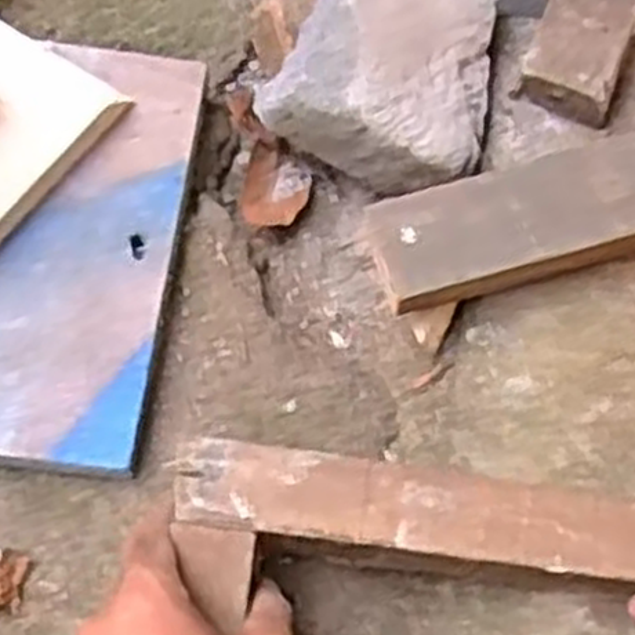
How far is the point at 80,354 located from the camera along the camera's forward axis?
0.563 metres

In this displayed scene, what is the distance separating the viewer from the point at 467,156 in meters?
0.604

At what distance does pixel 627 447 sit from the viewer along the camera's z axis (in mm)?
556

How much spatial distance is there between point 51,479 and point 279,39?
29.1 cm

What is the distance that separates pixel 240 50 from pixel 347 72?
11.9cm

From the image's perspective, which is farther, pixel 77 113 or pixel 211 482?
pixel 77 113

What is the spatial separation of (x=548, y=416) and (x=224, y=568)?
0.644ft

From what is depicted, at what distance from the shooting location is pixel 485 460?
561 mm

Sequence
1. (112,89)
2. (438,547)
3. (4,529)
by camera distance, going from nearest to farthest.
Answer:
1. (438,547)
2. (4,529)
3. (112,89)

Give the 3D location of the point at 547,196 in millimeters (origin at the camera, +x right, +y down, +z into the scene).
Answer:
(123, -64, 573)

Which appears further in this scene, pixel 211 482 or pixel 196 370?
pixel 196 370

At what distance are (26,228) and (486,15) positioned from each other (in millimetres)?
286

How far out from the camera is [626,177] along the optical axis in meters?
0.572

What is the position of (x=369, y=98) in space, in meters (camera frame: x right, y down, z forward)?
(0.028, -0.119, 0.585)

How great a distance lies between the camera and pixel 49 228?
0.579 metres

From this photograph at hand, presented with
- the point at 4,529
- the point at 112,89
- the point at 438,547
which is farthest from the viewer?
the point at 112,89

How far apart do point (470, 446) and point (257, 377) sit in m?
0.117

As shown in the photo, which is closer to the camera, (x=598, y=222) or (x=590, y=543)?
(x=590, y=543)

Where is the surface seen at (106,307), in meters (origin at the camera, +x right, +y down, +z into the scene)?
(-0.110, -0.006, 0.574)

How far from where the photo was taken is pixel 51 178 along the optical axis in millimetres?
580

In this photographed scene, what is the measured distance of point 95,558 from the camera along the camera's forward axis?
0.537m

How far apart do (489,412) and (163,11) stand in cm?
32.3

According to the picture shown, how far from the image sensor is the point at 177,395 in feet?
1.874
